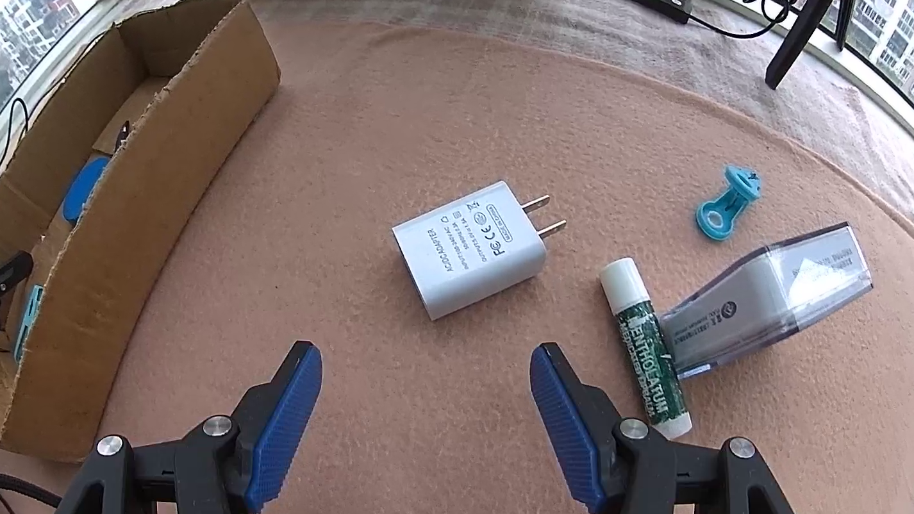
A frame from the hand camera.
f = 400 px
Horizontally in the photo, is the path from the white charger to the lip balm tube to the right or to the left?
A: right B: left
A
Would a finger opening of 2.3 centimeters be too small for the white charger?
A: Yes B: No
A
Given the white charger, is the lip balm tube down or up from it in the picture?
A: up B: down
B
